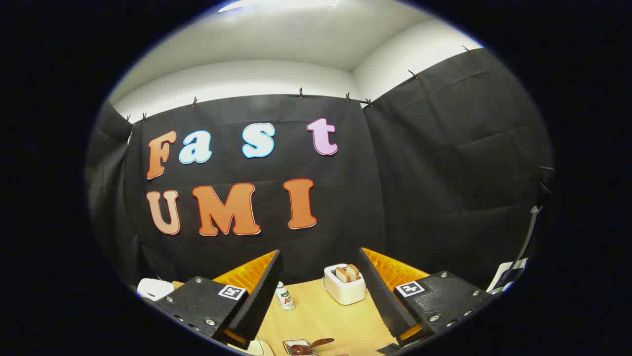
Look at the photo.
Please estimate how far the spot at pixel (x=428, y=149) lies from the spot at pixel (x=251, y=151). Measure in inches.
about 43.4 inches

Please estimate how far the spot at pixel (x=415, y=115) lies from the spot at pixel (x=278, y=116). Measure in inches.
about 37.3 inches

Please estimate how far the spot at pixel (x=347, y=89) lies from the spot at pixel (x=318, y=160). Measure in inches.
about 64.5 inches

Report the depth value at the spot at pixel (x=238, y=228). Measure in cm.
about 75.5 centimetres

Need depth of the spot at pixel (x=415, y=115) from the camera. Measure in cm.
about 88.0 centimetres

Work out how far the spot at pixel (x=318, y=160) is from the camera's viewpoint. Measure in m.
about 1.012 metres

